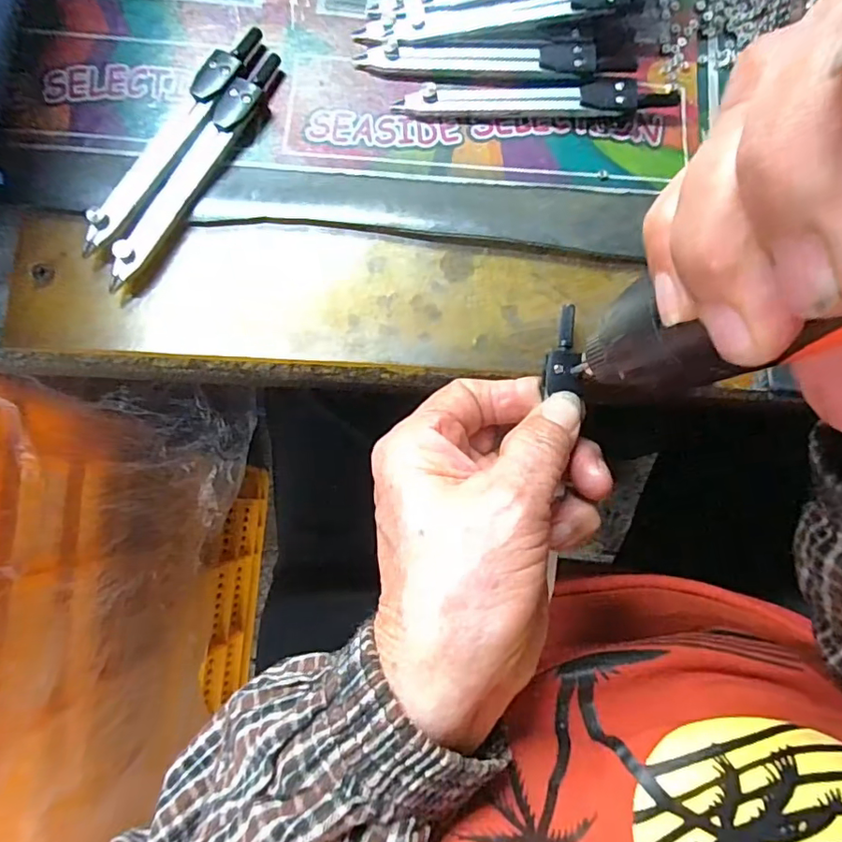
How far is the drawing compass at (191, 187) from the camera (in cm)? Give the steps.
Opposite edges: (274, 52), (111, 287)
Physical size ≈ 11.3 cm
Size in pixels = √((274 - 111)² + (287 - 52)²) = 286 px
Focal length ≈ 530 px
Depth = focal length · physical size / size in pixels = 530 · 11.3 / 286 = 20.9 cm
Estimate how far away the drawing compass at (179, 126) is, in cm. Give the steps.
Opposite edges: (261, 30), (87, 253)
Physical size ≈ 11.3 cm
Size in pixels = √((261 - 87)² + (253 - 30)²) = 283 px
Depth = focal length · physical size / size in pixels = 530 · 11.3 / 283 = 21.2 cm
